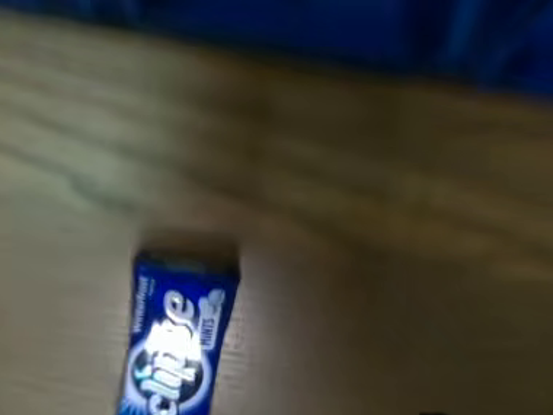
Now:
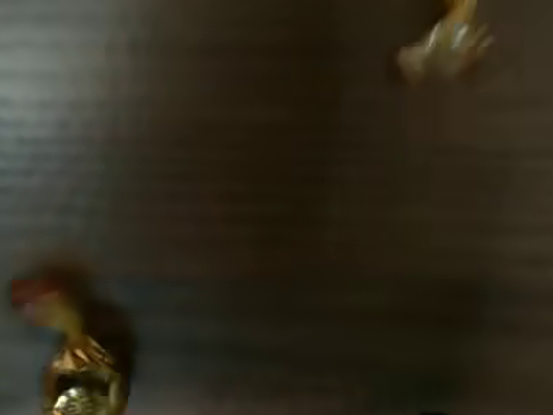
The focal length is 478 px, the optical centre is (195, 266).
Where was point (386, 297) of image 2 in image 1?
out of view
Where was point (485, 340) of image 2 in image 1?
out of view
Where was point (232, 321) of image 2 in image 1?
out of view
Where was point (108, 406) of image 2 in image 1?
out of view
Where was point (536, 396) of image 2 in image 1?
out of view
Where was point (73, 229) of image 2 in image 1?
out of view
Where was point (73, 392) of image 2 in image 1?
out of view
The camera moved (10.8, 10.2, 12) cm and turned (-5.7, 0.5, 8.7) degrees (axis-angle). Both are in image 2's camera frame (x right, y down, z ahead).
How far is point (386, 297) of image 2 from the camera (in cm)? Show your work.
Match in image 1: out of view, so can't triangulate
Depth by eye ≈ 11.8 cm
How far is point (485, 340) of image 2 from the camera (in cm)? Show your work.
Match in image 1: out of view, so can't triangulate
Depth by eye ≈ 12.3 cm
